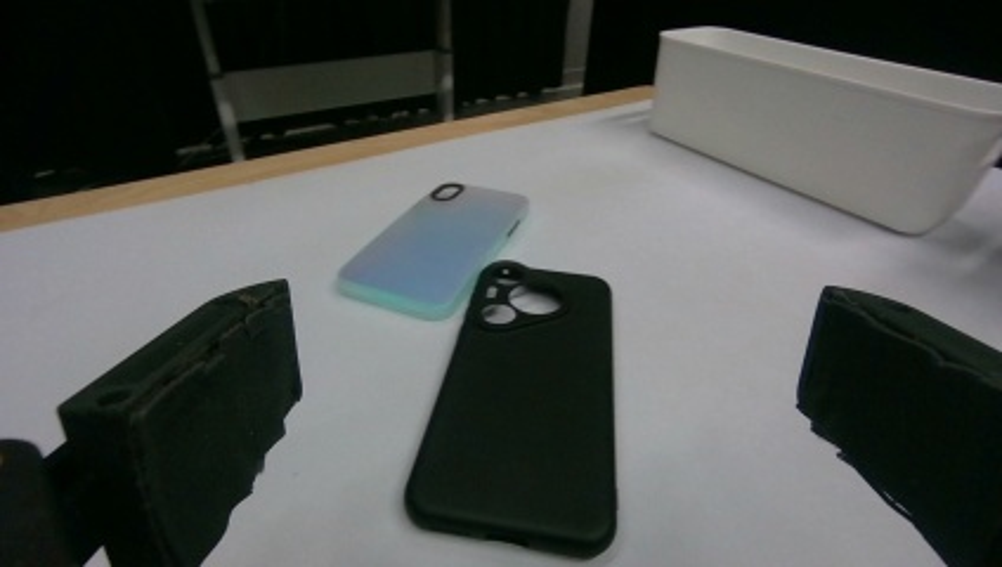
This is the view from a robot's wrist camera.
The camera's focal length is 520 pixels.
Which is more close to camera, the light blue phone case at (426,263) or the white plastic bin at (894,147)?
light blue phone case
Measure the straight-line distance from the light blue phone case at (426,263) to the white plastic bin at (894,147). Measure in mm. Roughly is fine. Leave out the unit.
337
